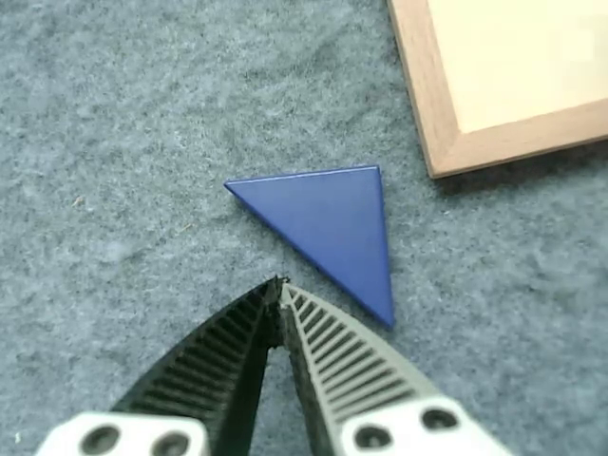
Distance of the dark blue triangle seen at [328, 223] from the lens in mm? 122
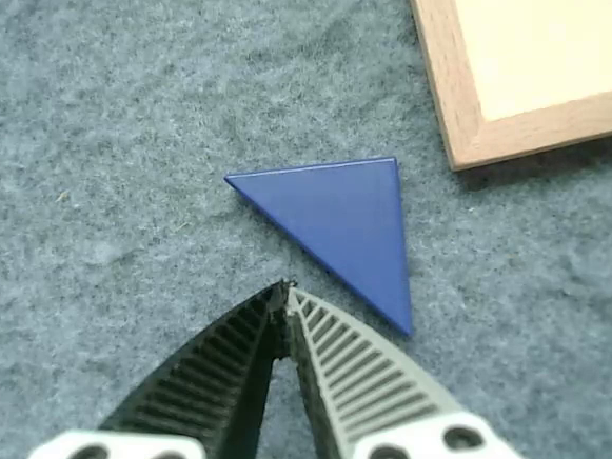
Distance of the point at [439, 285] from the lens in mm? 125
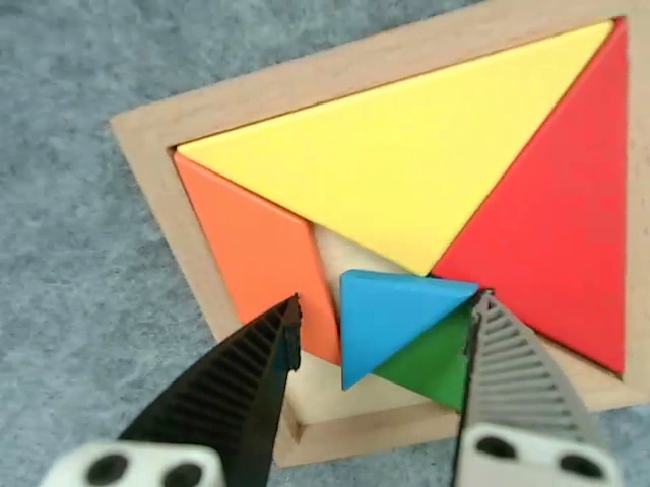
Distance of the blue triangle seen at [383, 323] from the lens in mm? 117
